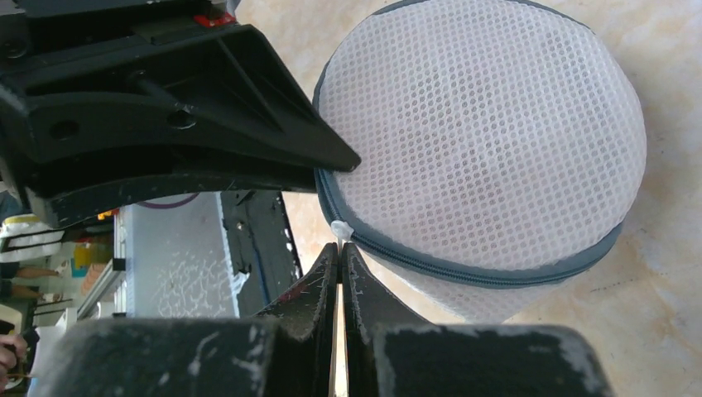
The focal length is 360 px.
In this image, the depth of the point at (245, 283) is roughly 44.1 centimetres.
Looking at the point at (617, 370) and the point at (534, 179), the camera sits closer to the point at (534, 179).
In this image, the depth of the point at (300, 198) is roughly 40.4 centimetres.
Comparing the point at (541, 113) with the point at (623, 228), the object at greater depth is the point at (623, 228).
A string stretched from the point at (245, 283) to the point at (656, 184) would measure 40.2 centimetres.
